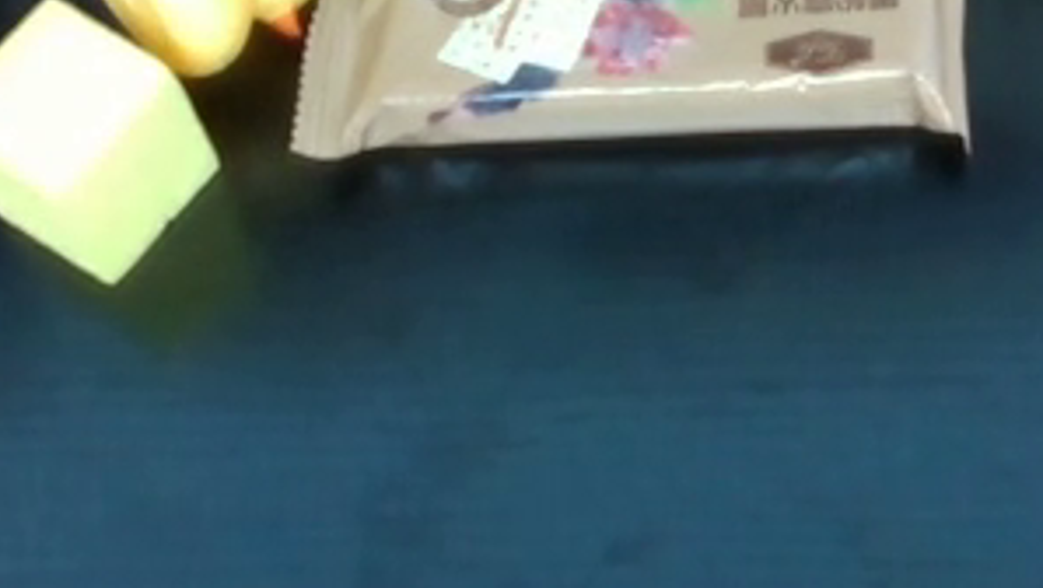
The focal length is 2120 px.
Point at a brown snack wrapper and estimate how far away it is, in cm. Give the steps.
Position in the image: (757, 5)
Edges: (313, 26), (960, 8)
Apparent size = sqrt((960 - 313)**2 + (26 - 8)**2) = 647 px
Physical size ~ 13.3 cm
Depth = focal length * physical size / apparent size = 2120 * 13.3 / 647 = 43.6 cm
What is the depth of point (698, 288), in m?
0.42
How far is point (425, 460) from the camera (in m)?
0.41
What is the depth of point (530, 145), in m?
0.45
